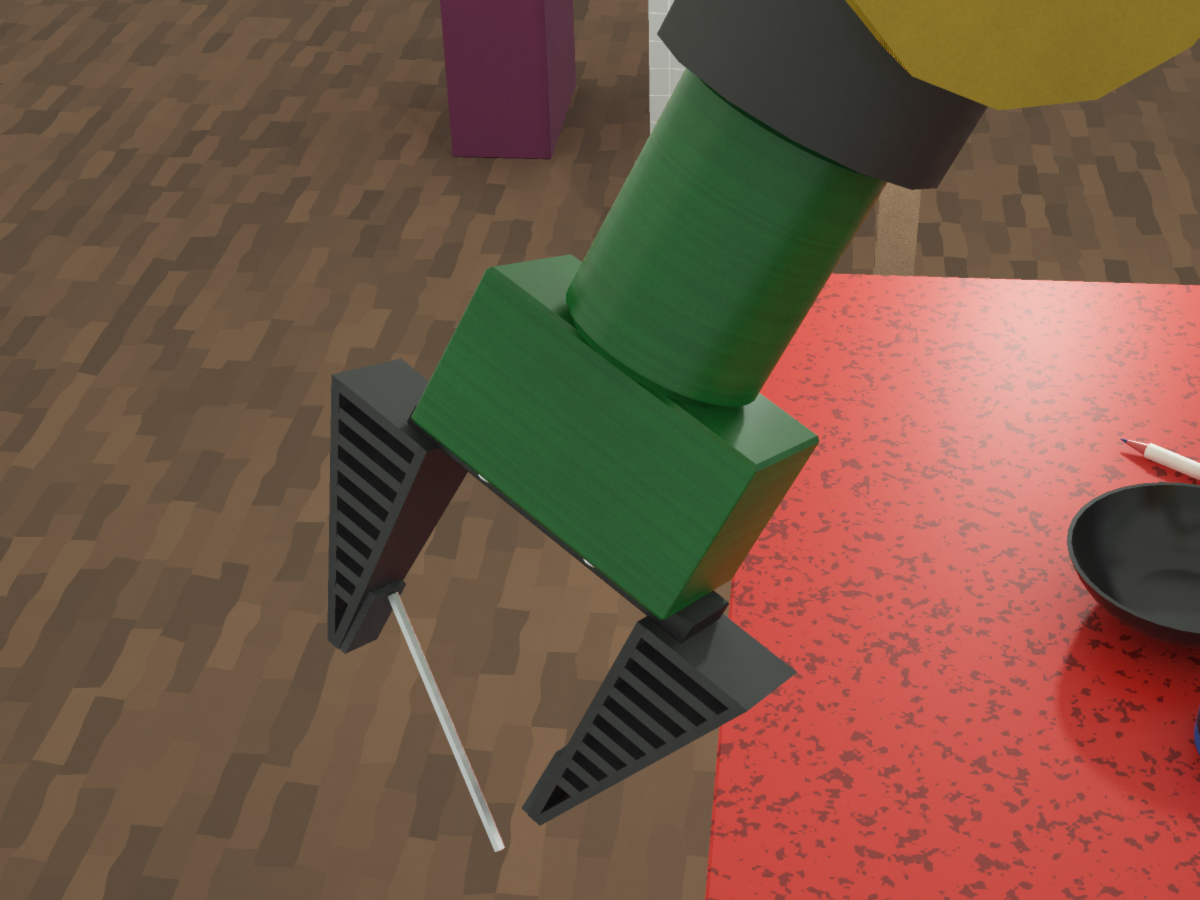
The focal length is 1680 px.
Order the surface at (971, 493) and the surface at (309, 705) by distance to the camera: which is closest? The surface at (971, 493)
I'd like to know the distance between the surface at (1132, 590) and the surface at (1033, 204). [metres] 2.40 m
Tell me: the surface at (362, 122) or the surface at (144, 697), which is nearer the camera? The surface at (144, 697)
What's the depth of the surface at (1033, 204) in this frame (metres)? 3.32 m
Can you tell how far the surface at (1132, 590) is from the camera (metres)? 1.06 m
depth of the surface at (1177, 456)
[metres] 1.16 m
